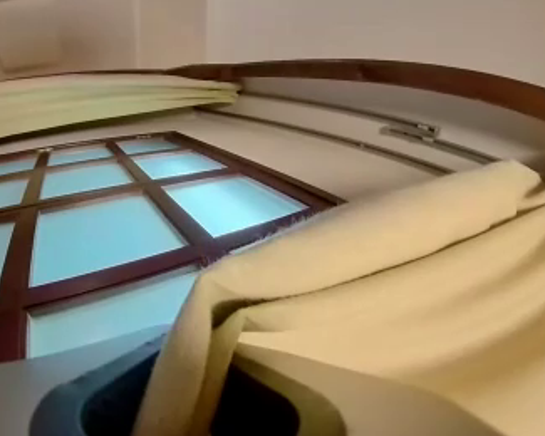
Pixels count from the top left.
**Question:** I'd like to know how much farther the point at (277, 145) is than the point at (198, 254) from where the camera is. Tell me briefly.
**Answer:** 551 mm more distance.

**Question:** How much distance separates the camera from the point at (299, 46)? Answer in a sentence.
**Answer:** I'd estimate 1089 mm.

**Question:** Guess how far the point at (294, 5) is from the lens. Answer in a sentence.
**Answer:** Its depth is about 1028 mm.

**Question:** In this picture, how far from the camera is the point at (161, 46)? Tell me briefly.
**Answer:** Close to 1678 mm.

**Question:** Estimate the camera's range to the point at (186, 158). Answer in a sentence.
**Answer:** I'd say 737 mm.

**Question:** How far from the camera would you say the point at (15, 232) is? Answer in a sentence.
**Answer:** The camera is 292 mm from the point at (15, 232).

